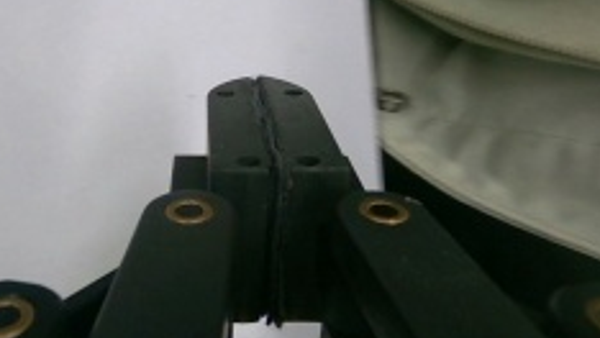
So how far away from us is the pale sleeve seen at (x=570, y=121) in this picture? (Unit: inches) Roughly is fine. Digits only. 8
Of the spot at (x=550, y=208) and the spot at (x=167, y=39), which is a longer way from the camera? spot at (x=550, y=208)
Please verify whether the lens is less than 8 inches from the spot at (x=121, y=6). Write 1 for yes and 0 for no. 1
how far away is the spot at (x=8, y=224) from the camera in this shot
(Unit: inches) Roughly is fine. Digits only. 5
